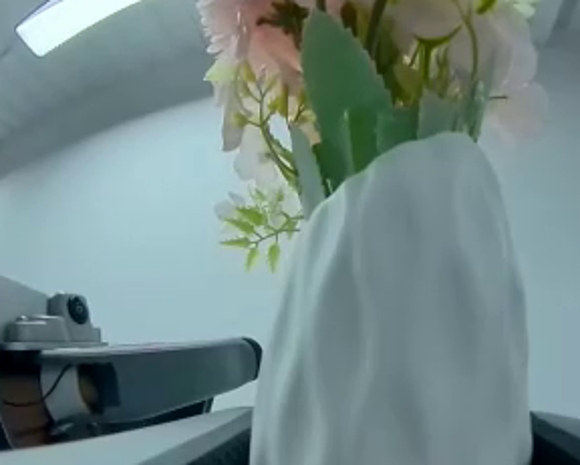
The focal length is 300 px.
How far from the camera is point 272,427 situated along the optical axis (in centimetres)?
7.4

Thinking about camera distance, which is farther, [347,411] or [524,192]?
[524,192]

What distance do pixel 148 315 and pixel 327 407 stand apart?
3.460 feet

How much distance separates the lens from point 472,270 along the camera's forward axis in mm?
69

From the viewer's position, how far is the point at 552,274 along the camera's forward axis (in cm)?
58.9

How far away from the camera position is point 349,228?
8.0cm

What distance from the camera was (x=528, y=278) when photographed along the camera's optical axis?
611mm

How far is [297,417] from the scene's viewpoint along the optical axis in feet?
0.229

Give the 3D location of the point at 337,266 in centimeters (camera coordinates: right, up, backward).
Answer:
(1.2, -0.9, -7.9)

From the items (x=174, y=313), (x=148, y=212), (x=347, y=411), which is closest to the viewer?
(x=347, y=411)

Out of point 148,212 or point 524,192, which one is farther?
point 148,212

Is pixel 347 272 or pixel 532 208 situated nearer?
pixel 347 272

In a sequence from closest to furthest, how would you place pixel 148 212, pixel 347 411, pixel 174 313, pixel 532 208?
pixel 347 411
pixel 532 208
pixel 174 313
pixel 148 212

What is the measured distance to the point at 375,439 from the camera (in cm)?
6.0

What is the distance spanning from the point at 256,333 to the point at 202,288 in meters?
0.228

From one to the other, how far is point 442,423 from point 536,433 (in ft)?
0.116

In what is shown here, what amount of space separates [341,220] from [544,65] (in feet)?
4.545

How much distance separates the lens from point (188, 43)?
55.96 inches

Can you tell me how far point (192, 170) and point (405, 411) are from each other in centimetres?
116.1

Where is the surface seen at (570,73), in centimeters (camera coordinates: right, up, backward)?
(102.1, 68.9, -79.6)

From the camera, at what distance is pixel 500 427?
55mm

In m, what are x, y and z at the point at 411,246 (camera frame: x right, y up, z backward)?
(0.031, -0.003, -0.073)

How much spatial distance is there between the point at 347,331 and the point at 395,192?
39 mm
